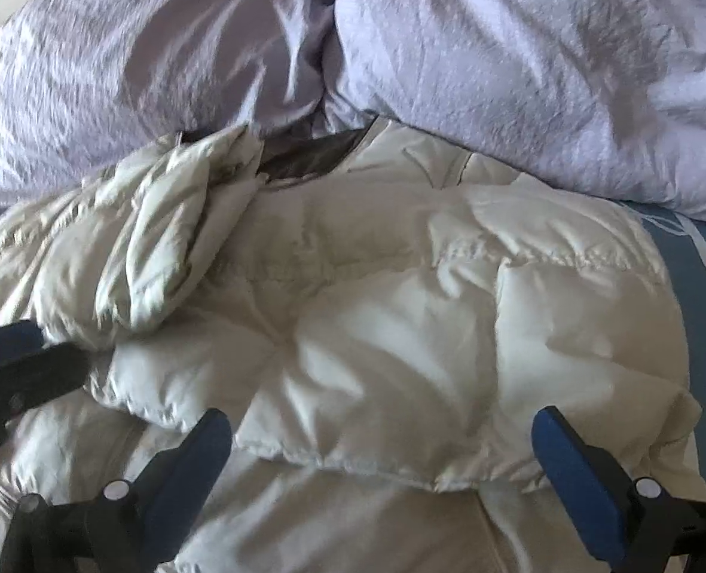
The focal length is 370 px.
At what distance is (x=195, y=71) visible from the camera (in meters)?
0.29

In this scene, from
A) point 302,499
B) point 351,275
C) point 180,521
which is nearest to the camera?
point 180,521

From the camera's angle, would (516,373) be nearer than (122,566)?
No

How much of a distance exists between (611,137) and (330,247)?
0.849 feet

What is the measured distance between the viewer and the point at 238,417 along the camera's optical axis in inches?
5.48

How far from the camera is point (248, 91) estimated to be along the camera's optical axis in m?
0.32

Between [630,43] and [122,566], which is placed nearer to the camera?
[122,566]

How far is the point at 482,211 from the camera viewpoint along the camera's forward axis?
7.74 inches

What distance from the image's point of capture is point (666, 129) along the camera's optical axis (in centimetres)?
23.7

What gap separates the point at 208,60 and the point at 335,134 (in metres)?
0.15

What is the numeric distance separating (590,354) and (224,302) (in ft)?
0.57

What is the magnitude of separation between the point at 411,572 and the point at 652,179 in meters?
0.37

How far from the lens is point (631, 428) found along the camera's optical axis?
9.6 cm

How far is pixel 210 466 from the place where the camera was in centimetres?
9.2

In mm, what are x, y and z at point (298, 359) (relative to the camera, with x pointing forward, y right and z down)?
(162, -25, 32)

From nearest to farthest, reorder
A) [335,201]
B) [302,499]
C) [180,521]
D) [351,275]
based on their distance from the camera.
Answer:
1. [180,521]
2. [302,499]
3. [351,275]
4. [335,201]

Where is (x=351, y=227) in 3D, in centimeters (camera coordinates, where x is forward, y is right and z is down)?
(21.9, -0.1, -3.5)

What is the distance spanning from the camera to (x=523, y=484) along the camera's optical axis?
0.353ft

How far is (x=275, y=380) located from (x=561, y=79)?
294 millimetres

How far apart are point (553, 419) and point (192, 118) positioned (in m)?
0.39

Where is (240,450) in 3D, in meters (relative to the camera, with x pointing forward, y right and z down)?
(0.127, -0.044, 0.062)

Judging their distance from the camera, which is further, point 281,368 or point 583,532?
point 281,368

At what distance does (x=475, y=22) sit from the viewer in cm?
22.6
